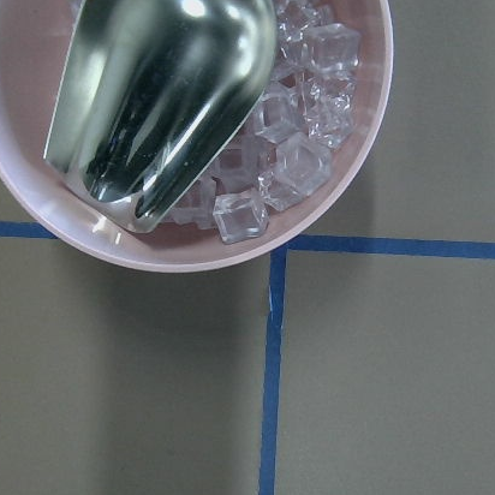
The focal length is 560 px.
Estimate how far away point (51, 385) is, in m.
0.363
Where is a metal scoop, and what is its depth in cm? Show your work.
Position in the image: (156, 88)
Endpoints: (64, 71), (245, 118)
Apparent size = sqrt((245 - 64)**2 + (118 - 71)**2) = 187 px
Real size ~ 9.3 cm
Depth = focal length * real size / apparent size = 560 * 9.3 / 187 = 27.9 cm
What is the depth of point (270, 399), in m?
0.352
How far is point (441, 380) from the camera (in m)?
0.345
